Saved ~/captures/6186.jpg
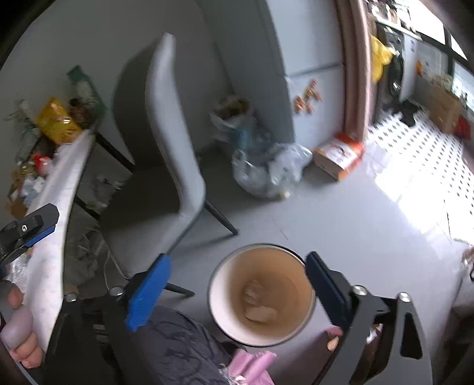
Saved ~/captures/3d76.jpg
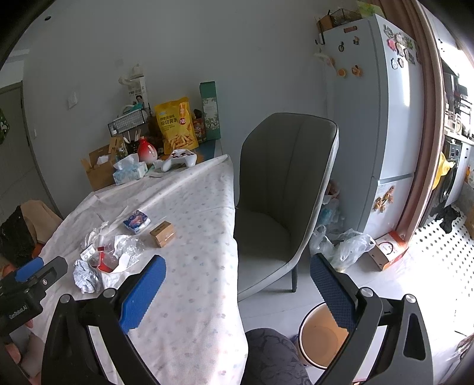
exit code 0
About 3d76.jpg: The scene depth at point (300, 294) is 0.894 meters.
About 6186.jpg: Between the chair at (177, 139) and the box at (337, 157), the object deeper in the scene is the box.
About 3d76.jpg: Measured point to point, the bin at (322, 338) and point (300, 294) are 0.386 meters apart.
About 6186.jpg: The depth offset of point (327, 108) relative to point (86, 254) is -0.286 meters.
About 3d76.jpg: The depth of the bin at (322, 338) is 0.509 meters.
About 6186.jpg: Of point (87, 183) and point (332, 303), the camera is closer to point (332, 303).
